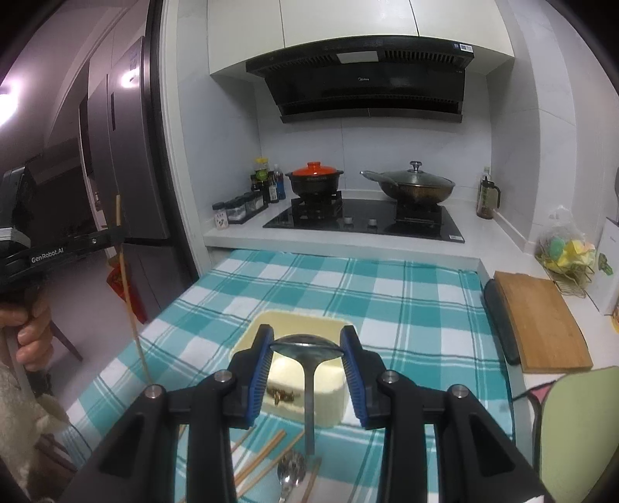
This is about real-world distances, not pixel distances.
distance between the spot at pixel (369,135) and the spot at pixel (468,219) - 62.0 cm
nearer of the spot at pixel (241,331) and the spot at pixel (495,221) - the spot at pixel (241,331)
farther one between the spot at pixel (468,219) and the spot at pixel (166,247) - the spot at pixel (166,247)
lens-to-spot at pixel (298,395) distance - 26.1 cm
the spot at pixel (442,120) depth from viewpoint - 83.6 cm
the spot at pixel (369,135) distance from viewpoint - 101.9 cm
